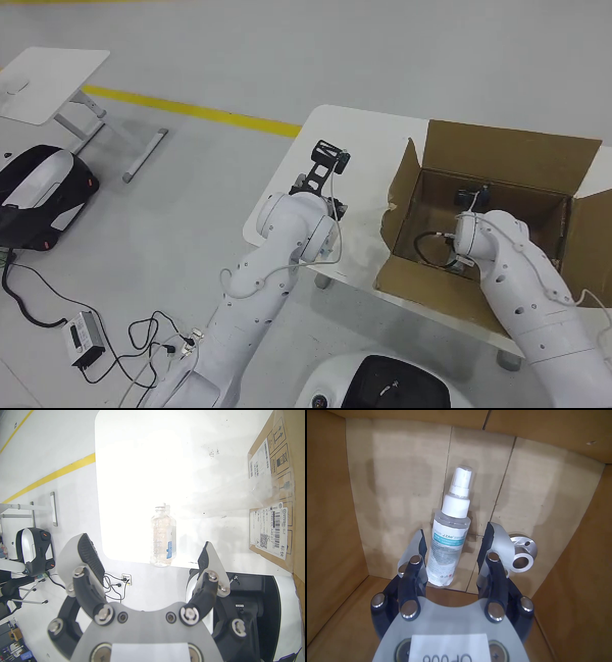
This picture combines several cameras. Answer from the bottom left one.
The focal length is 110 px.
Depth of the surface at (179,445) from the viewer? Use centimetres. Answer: 32.2 cm
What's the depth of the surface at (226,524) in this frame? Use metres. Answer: 0.293 m
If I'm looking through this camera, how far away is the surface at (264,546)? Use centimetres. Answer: 19.4 cm
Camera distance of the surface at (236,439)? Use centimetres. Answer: 27.2 cm
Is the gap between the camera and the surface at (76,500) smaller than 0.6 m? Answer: no
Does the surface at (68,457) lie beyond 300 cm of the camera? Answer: no
